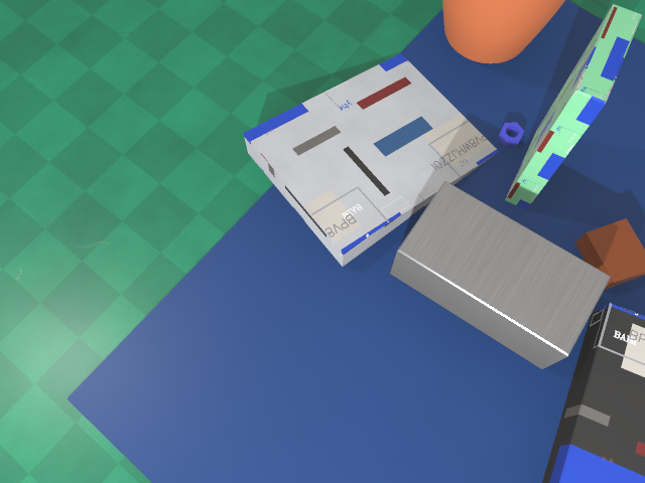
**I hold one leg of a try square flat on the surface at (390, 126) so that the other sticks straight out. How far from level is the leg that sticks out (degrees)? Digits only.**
79

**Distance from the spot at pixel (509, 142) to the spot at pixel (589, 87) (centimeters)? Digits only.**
11.1

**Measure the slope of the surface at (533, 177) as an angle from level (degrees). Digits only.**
90

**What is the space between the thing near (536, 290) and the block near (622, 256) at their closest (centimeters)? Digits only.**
1.2

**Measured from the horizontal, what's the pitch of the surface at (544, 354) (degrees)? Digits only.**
90

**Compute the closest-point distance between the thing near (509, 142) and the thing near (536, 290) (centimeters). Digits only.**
6.2

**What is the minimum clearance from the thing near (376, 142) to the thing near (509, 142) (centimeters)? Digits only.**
0.5

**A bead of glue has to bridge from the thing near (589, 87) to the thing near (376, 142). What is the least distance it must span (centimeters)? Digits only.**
1.5

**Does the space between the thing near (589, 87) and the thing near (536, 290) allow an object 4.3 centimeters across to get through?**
no

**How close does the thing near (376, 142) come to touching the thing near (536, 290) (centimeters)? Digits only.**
0.5

